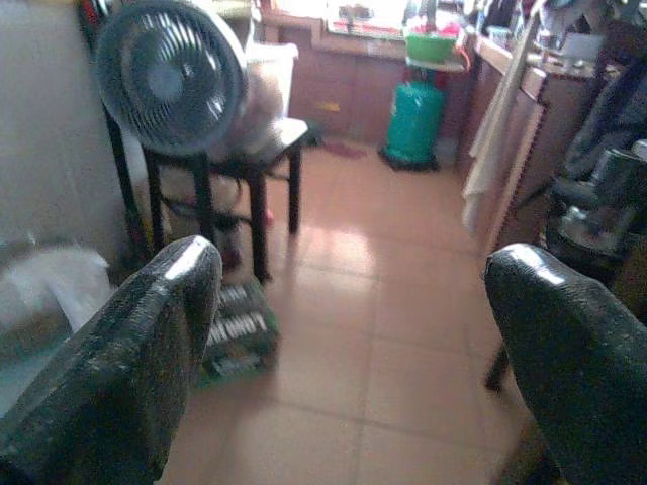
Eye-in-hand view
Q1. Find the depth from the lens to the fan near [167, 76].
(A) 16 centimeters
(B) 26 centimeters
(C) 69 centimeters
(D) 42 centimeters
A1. (C) 69 centimeters

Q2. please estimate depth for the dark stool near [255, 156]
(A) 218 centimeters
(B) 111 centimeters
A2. (B) 111 centimeters

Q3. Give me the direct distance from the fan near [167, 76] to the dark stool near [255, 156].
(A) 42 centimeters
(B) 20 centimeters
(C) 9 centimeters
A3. (A) 42 centimeters

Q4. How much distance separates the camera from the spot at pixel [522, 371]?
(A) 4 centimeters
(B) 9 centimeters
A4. (B) 9 centimeters

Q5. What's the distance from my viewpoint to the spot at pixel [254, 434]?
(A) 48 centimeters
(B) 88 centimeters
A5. (B) 88 centimeters

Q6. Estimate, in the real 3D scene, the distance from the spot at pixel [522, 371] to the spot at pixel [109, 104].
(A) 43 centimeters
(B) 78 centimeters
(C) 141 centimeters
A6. (B) 78 centimeters

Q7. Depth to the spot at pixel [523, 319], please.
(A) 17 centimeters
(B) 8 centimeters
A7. (B) 8 centimeters

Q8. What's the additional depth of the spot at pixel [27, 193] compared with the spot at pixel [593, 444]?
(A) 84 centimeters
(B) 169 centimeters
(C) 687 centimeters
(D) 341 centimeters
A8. (A) 84 centimeters

